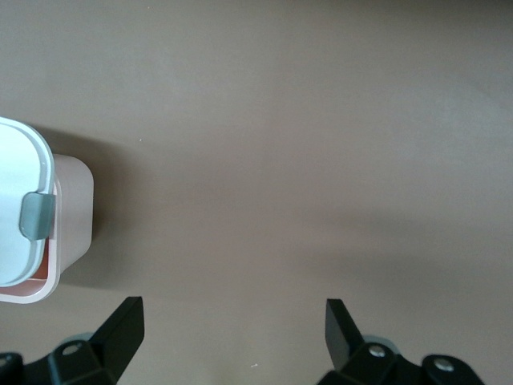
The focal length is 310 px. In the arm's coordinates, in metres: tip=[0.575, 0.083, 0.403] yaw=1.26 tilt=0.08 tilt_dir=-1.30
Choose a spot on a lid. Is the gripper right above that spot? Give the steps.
Lid: pixel (27, 200)
Going straight down, the gripper lands at: (264, 191)
Gap right in the picture ≈ -0.301 m
Gap up in the picture ≈ 0.016 m, ignoring height (the point only appears below the landing spot because of the viewpoint)
Picture right, in the arm's axes = (cos(yaw), sin(yaw)) = (cos(1.26), sin(1.26)) = (0.306, 0.952)
Picture up, in the arm's axes = (-sin(yaw), cos(yaw)) = (-0.952, 0.306)
Move = gap right × picture right + gap up × picture up = -0.301 × (0.306, 0.952) + 0.016 × (-0.952, 0.306) = (-0.107, -0.282) m
New position = tip + move = (0.575, 0.083) + (-0.107, -0.282) = (0.468, -0.199) m
Distance to move = √((-0.107)² + (-0.282)²) = 0.302 m
Lined up (within 0.02 m)? 0.302 ≥ 0.02, so no
